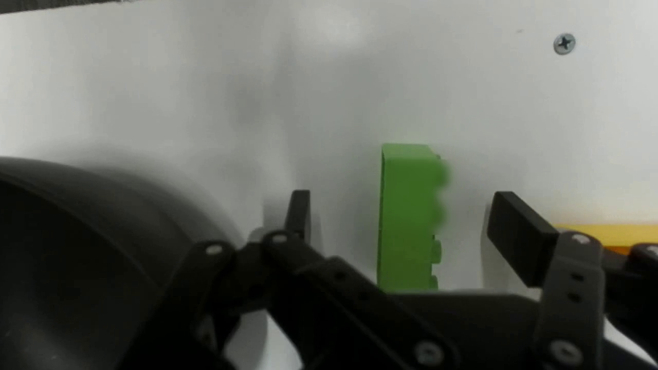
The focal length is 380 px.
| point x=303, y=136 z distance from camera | 7 inches |
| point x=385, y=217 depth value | 6 inches |
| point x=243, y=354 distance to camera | 8 inches |
